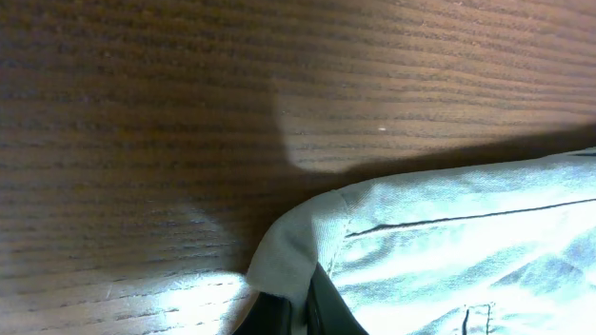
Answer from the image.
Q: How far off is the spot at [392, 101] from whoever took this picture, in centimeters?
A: 9.0
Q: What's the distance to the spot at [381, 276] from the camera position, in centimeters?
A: 11.5
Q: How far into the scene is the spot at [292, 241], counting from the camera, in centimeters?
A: 9.0
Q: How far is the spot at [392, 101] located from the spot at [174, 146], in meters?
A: 0.061
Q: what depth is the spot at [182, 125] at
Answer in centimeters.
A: 7.2
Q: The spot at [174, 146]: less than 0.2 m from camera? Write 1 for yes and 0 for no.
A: 1
